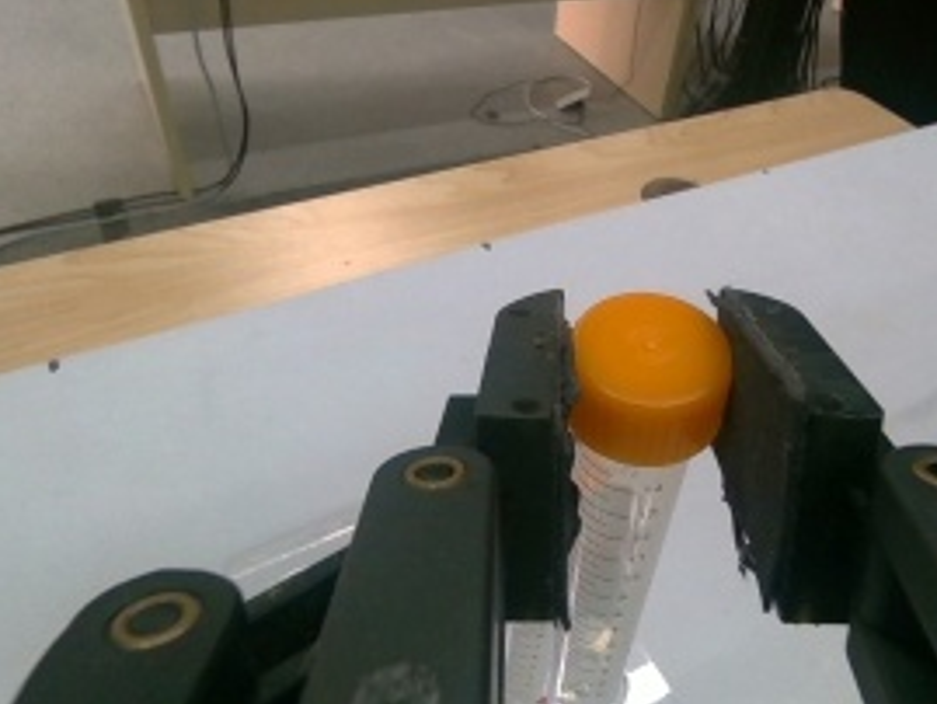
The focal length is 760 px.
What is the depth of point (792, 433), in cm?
7.7
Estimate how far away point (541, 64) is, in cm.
218.1
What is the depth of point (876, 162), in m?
0.508
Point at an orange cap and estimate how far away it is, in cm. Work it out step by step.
Location: (653, 371)
Endpoints: (648, 465), (655, 295)
Size in pixels = √((655 − 648)² + (465 − 295)²) = 170 px
Physical size ≈ 2.3 cm
Distance from the camera = focal length × physical size ÷ size in pixels = 760 × 2.3 ÷ 170 = 10.3 cm
